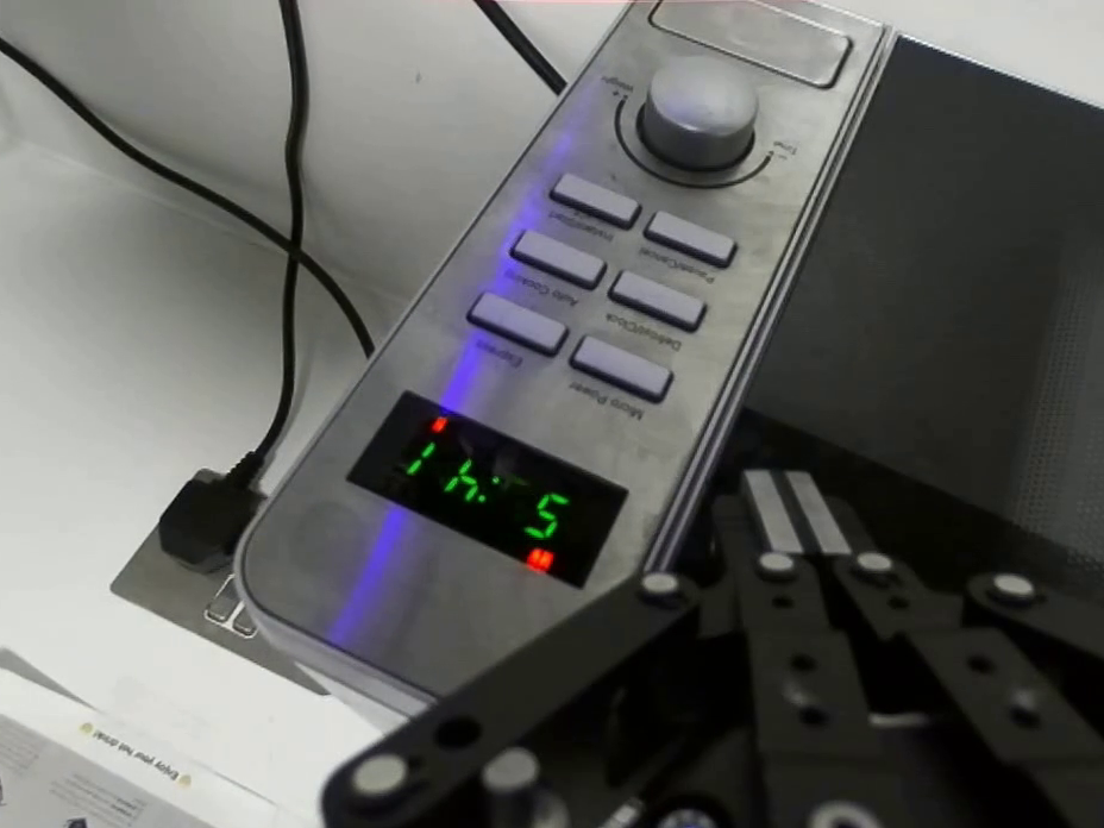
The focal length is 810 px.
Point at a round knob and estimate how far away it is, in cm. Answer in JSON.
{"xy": [700, 112], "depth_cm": 21.7}
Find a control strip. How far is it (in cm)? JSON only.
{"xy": [551, 399], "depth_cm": 18.6}
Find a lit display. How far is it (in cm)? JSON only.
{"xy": [489, 487], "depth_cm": 17.6}
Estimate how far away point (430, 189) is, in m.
0.448
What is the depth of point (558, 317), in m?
0.196
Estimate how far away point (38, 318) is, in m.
0.538
